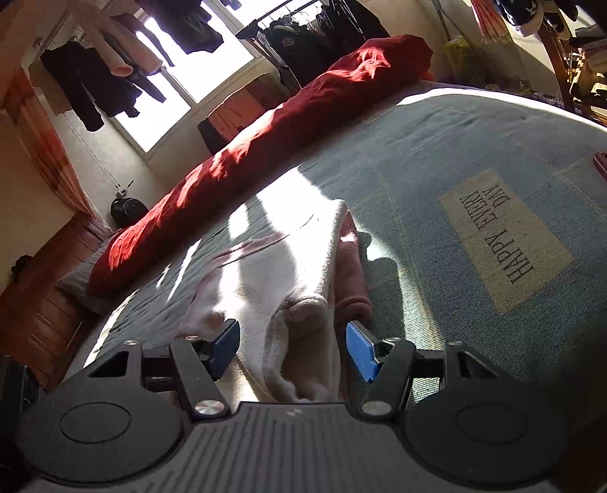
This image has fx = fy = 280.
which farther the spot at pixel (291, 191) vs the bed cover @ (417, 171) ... The spot at pixel (291, 191)
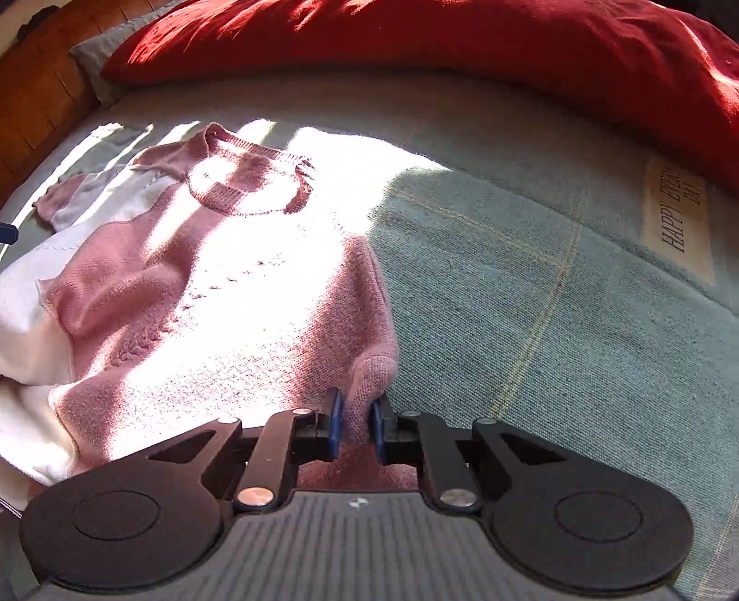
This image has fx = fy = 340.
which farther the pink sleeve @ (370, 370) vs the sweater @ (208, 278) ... The sweater
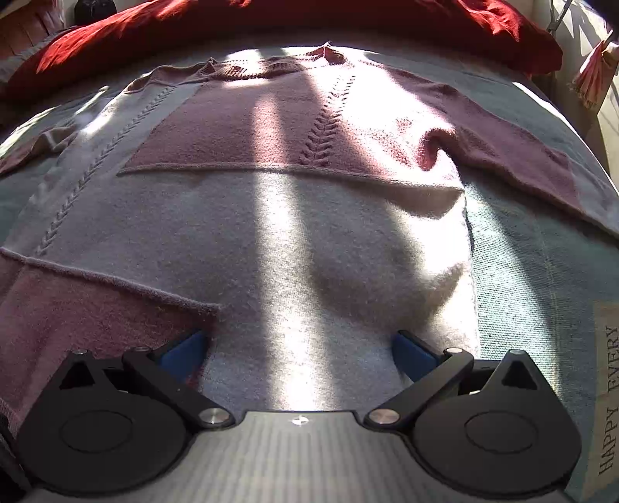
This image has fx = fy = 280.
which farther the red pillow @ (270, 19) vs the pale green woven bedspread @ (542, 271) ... The red pillow
